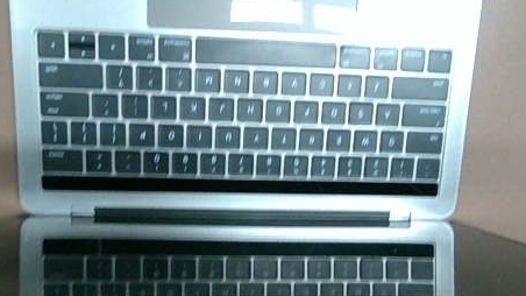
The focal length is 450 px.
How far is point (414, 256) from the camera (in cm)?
24.9
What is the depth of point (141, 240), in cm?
26.7
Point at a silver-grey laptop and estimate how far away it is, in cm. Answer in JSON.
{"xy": [234, 48], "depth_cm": 29.0}
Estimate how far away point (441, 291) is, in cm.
19.9
